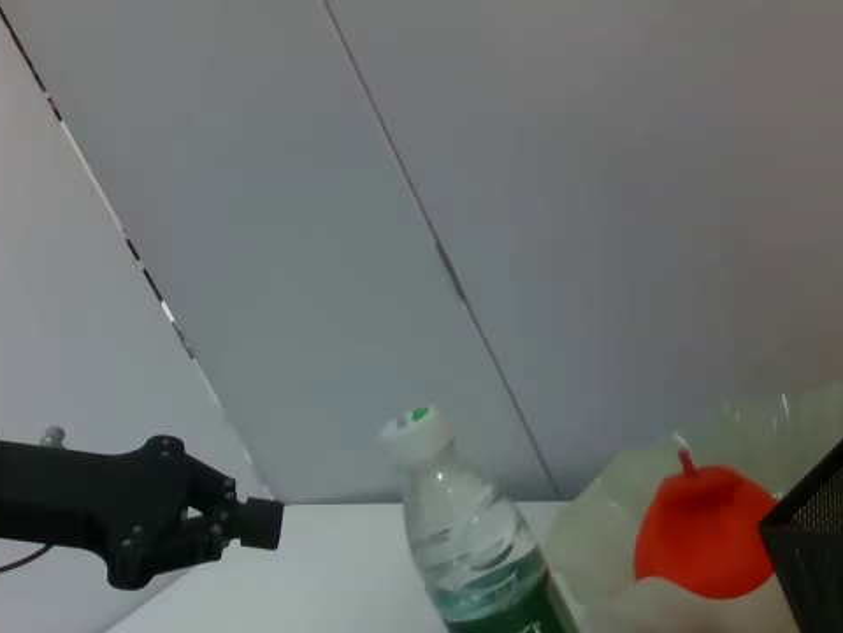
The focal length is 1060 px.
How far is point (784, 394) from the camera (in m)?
0.64
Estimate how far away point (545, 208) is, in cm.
69.7
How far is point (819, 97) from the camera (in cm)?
54.0
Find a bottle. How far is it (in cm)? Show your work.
Location: (506, 618)
Edges: (434, 604), (541, 551)
Span in pixels = √((541 − 434)² + (604 − 551)²) = 119 px
Actual span ≈ 5.8 cm
Depth = focal length × actual span ÷ span in pixels = 1060 × 5.8 ÷ 119 = 51.7 cm
